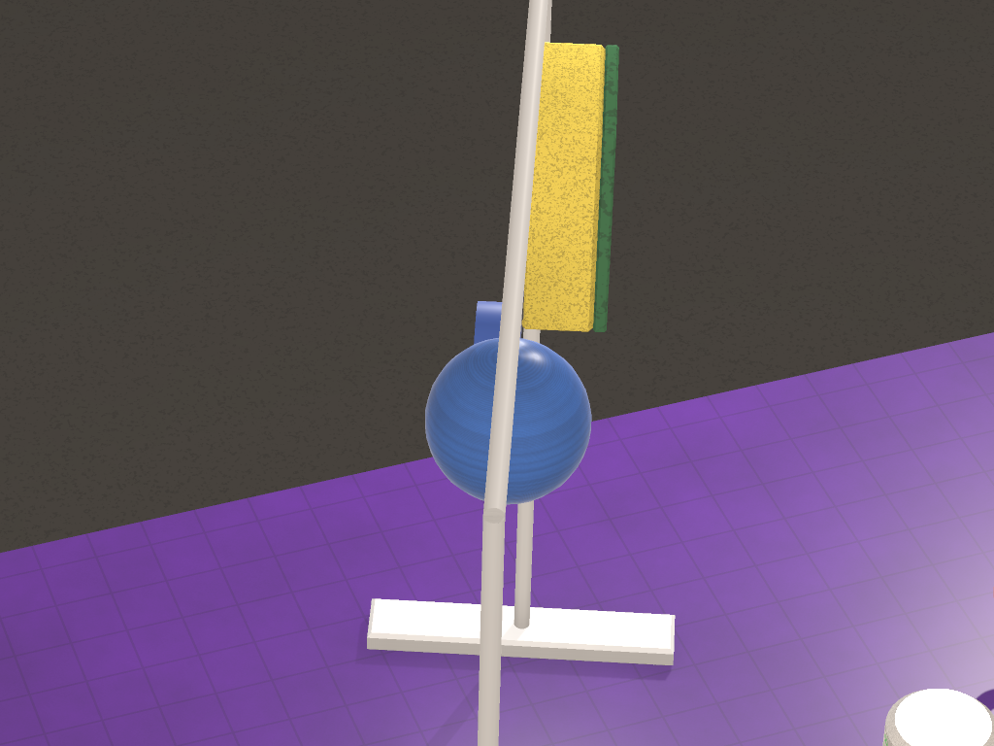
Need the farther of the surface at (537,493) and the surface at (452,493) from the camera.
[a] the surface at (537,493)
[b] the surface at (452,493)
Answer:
[b] the surface at (452,493)
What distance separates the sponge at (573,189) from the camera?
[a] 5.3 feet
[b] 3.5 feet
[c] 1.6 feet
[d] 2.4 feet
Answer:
[a] 5.3 feet
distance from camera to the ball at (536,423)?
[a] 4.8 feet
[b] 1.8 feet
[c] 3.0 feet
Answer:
[a] 4.8 feet
